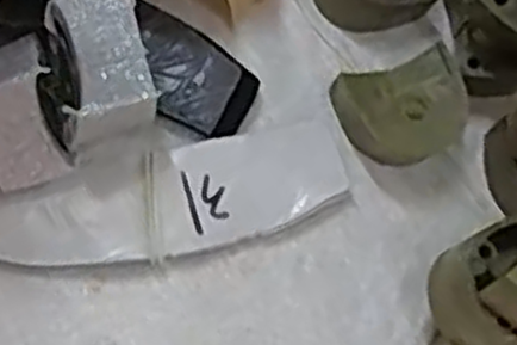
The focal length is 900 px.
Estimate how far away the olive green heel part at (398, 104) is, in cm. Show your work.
Opposite edges: (341, 128), (467, 89)
Physical size ~ 5.2 cm
Apparent size = sqrt((467 - 341)**2 + (128 - 89)**2) = 132 px
Distance = focal length * physical size / apparent size = 900 * 5.2 / 132 = 35.5 cm
